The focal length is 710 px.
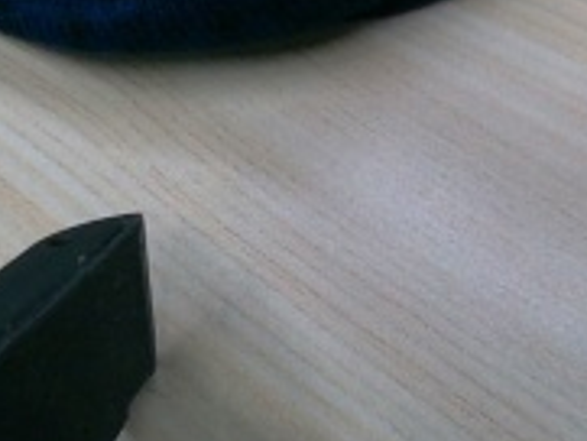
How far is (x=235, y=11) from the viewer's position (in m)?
0.123

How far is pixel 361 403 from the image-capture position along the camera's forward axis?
10.1cm

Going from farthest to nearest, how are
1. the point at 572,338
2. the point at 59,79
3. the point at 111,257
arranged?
the point at 59,79, the point at 572,338, the point at 111,257

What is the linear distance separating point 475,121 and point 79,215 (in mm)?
67

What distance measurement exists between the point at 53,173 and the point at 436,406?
7.3 centimetres

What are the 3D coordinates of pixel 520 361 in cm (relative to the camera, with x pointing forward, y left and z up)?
(9.9, -3.3, -2.1)

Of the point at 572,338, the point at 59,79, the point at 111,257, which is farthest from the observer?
the point at 59,79

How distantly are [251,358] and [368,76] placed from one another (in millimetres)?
52

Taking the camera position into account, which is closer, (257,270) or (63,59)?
(257,270)

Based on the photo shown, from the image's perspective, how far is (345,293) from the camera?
10.8 centimetres

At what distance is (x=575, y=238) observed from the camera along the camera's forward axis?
0.105 meters

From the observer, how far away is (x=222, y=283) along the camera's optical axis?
112mm

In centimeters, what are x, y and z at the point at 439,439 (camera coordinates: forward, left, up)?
(9.7, -2.0, -3.0)

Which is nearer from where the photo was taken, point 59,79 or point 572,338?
point 572,338

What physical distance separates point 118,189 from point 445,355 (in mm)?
60

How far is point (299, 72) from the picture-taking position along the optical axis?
126mm

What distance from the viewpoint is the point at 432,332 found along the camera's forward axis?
103 millimetres

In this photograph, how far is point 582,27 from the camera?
0.121 m

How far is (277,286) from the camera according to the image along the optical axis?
110 mm

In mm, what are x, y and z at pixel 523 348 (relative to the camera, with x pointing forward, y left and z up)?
(100, -34, -19)

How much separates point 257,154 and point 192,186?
0.46 inches

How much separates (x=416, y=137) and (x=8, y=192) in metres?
0.068

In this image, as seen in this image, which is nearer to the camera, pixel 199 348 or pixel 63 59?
pixel 199 348
